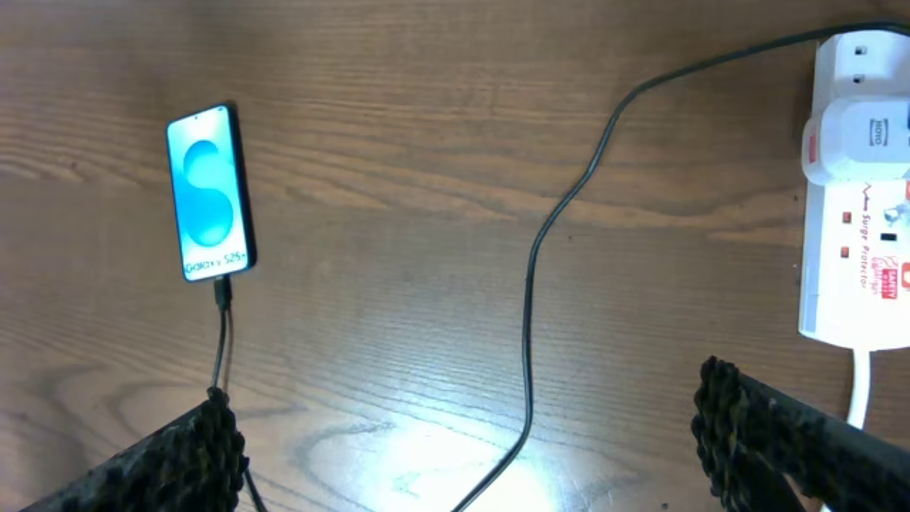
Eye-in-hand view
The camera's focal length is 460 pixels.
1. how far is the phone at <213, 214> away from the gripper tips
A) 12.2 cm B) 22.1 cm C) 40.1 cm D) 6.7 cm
C
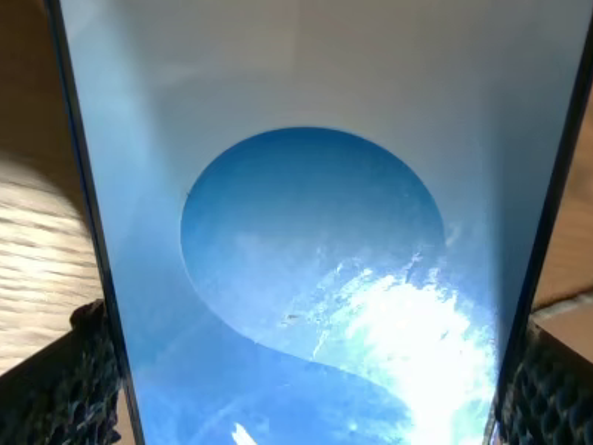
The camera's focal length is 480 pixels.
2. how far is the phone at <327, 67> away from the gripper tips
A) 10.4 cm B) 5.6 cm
B
